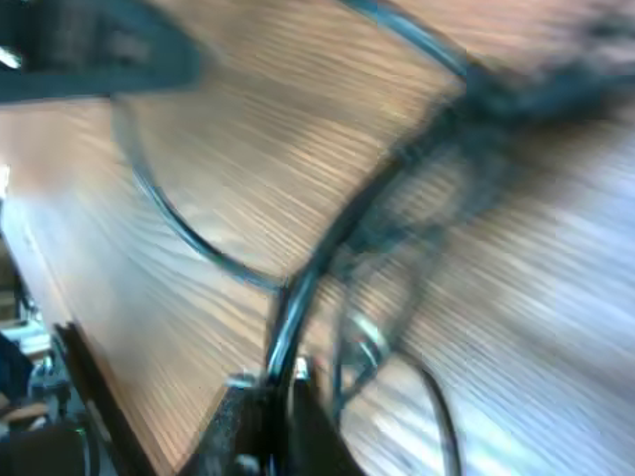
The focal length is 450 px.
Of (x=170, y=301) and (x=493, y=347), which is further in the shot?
(x=170, y=301)

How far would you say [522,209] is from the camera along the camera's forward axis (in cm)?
16.5

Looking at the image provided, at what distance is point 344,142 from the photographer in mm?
223

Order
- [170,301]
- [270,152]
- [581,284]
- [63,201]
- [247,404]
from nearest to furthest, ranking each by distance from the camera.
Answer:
[247,404]
[581,284]
[270,152]
[170,301]
[63,201]

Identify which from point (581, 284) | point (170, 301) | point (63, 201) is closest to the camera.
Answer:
point (581, 284)

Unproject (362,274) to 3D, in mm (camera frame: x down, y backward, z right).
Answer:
(17, -211, 20)

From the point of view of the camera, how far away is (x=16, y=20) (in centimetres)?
13.7

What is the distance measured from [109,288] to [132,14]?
1.049ft

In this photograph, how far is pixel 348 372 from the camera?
0.703 ft

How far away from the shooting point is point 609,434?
14.5cm

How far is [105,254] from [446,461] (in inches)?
13.92

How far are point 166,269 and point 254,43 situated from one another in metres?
0.17

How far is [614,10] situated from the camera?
0.15m

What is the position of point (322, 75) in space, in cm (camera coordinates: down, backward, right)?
(-8.5, -23.5, 0.2)

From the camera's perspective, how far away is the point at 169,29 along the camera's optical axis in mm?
147

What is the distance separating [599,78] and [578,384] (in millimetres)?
99

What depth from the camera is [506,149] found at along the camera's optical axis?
0.17 m

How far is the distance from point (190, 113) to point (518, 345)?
264 millimetres

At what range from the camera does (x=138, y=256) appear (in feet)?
1.21

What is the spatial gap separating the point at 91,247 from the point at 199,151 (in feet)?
0.68

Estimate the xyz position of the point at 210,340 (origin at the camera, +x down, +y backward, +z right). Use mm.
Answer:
(67, -291, -70)

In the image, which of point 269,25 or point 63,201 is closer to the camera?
point 269,25

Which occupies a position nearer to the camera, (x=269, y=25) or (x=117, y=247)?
(x=269, y=25)
